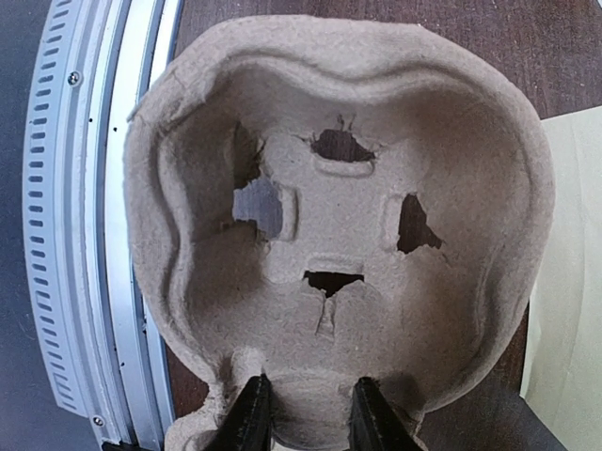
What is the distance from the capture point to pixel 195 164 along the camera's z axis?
3.16 inches

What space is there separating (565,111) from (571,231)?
10.2 cm

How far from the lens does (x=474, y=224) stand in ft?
0.262

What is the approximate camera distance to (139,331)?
0.630 ft

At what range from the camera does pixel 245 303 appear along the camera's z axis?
0.103 m

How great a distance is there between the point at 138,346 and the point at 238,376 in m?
0.148

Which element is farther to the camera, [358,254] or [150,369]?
[150,369]

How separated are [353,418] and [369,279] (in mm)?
48

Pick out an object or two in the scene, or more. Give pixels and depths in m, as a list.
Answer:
- cup tray (347, 189): 0.103 m

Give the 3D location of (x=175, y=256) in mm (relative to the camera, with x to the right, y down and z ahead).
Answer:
(-35, 9, 80)

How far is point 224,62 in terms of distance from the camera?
6.1 centimetres

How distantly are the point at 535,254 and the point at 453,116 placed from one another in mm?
40

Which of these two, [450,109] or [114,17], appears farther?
[114,17]

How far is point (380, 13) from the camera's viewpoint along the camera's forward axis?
166mm

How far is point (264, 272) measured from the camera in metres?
0.112

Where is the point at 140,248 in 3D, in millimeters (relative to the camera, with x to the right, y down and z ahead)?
(-43, 7, 75)

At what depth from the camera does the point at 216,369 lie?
86 millimetres
